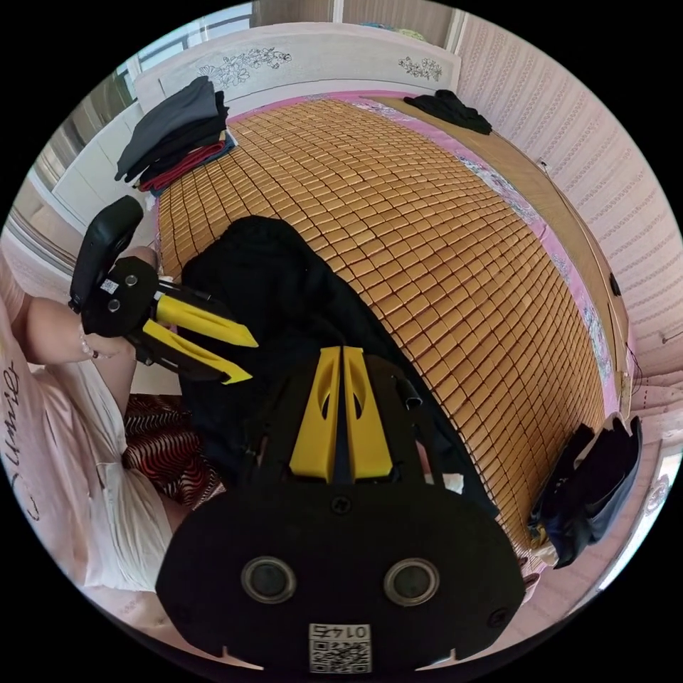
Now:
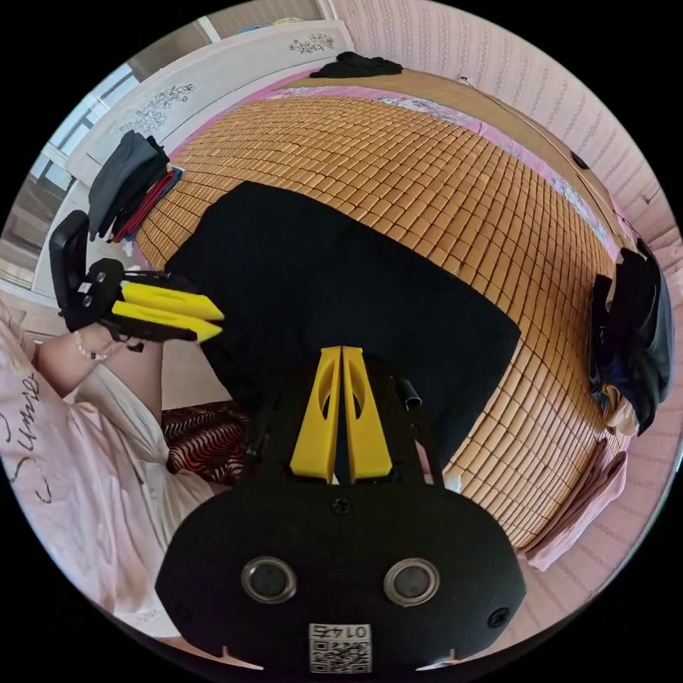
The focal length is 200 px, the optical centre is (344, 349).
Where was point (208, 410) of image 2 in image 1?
[172, 408]
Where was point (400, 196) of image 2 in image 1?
[442, 297]
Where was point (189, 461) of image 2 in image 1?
[145, 466]
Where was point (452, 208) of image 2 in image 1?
[484, 330]
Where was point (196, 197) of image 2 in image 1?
[233, 186]
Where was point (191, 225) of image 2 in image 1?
[214, 220]
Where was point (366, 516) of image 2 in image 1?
on the gripper
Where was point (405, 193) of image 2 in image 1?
[447, 295]
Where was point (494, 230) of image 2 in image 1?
[512, 367]
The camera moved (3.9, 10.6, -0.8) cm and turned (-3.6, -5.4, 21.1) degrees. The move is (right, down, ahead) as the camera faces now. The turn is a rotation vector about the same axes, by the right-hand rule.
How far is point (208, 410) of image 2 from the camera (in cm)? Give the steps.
In image 1: (172, 408)
Lens distortion: too large to triangulate
Depth ≈ 45.5 cm
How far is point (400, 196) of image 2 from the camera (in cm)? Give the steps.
In image 1: (442, 297)
Lens distortion: too large to triangulate
Depth ≈ 27.0 cm
